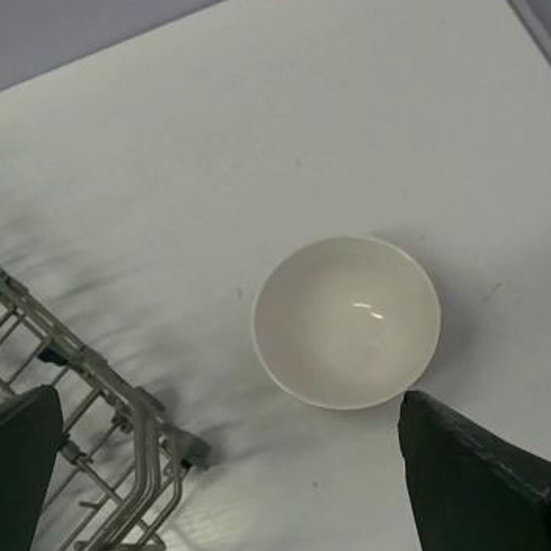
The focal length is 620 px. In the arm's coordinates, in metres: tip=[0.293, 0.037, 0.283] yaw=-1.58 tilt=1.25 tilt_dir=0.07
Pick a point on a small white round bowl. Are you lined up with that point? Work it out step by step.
Small white round bowl: at (349, 311)
Spot straight below the gripper: (342, 504)
Error right in the image ≈ 0.011 m
Error up in the image ≈ 0.133 m
Image right, in the arm's axes = (cos(yaw), sin(yaw)) = (cos(-1.58), sin(-1.58)) = (-0.009, -1.000)
Image up, in the arm's axes = (-sin(yaw), cos(yaw)) = (1.000, -0.009)
Move = error right × image right + error up × image up = 0.011 × (-0.009, -1.000) + 0.133 × (1.000, -0.009) = (0.133, -0.012) m
New position = tip + move = (0.293, 0.037) + (0.133, -0.012) = (0.426, 0.025) m
Length of the move = √(0.133² + (-0.012)²) = 0.134 m
Lined up (within 0.02 m)? 0.134 ≥ 0.02, so no
